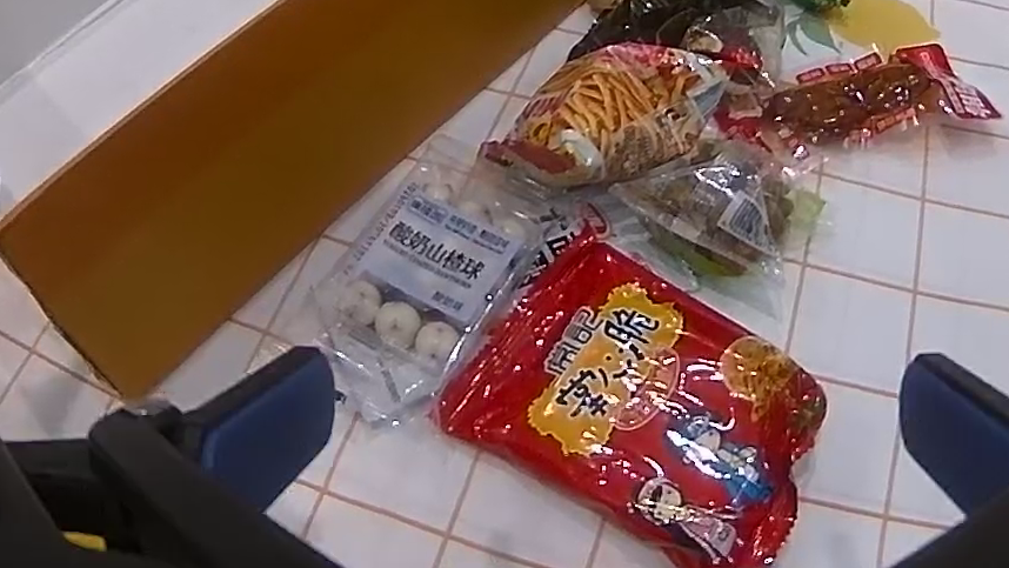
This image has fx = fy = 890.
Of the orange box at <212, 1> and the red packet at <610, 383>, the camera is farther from the orange box.
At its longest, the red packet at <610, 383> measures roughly 117 millimetres.
